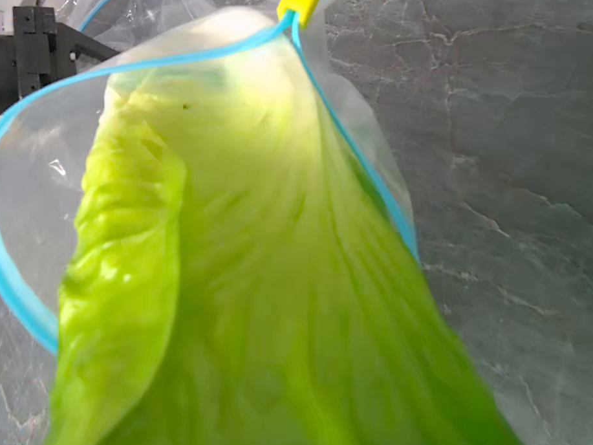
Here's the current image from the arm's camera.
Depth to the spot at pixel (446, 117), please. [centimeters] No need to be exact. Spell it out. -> twenty-five centimetres
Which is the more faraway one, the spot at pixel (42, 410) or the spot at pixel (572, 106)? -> the spot at pixel (42, 410)
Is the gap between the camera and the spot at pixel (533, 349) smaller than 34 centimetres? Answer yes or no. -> yes
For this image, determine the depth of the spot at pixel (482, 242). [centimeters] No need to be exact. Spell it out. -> twenty-three centimetres
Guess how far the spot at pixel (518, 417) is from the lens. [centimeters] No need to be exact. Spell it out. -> twenty-one centimetres
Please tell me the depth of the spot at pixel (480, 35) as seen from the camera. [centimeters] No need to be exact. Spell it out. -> twenty-five centimetres
